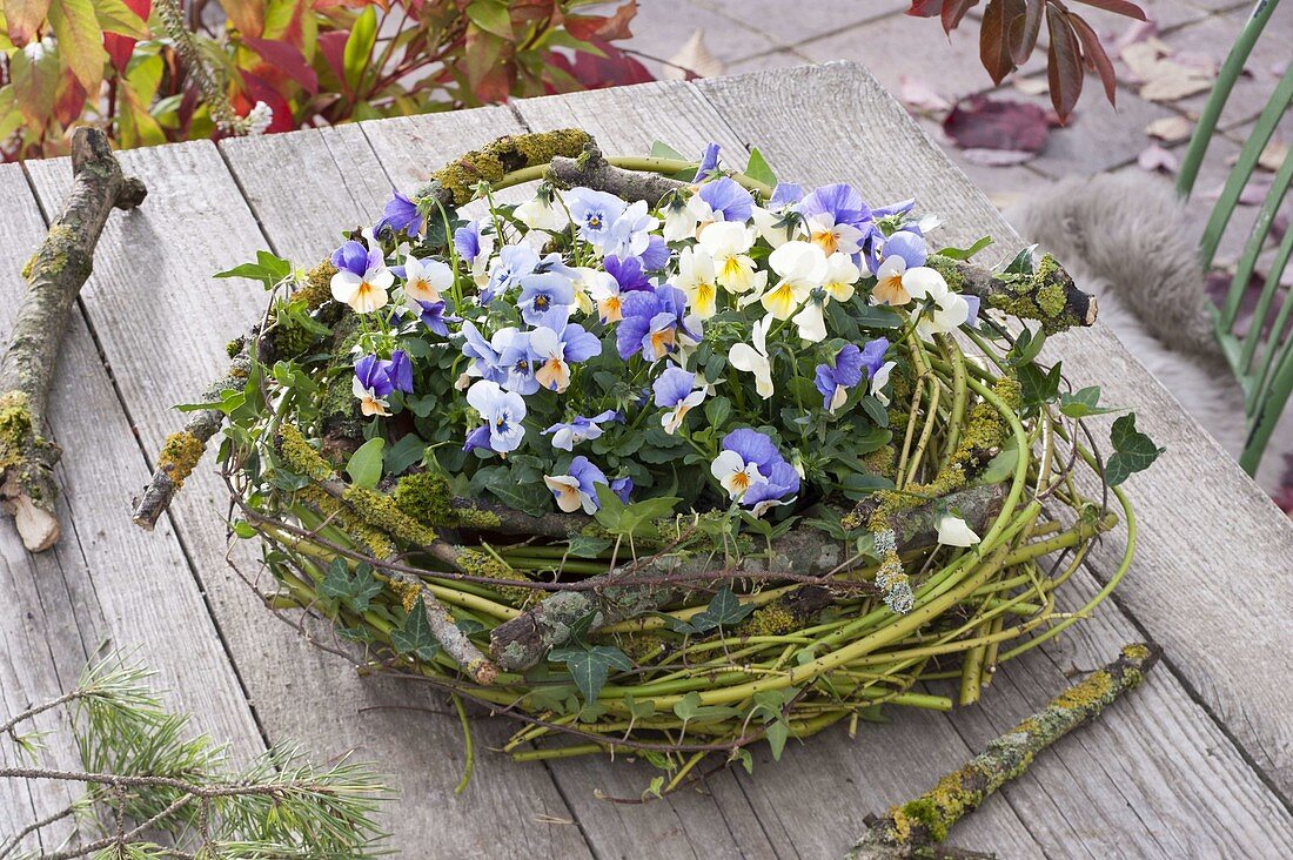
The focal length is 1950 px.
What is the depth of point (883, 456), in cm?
101.0
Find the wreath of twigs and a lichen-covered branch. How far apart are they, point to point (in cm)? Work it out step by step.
Wreath of twigs: at (758, 590), depth: about 96.3 cm
Lichen-covered branch: at (688, 568), depth: about 95.5 cm
Offset across the image: about 3.6 cm
Depth offset = 96.3 - 95.5 = 0.8 cm
Total distance = sqrt(offset across the image^2 + depth offset^2) = sqrt(3.6^2 + 0.8^2) = 3.7 cm
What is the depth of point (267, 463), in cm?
97.7
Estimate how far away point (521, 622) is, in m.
0.927
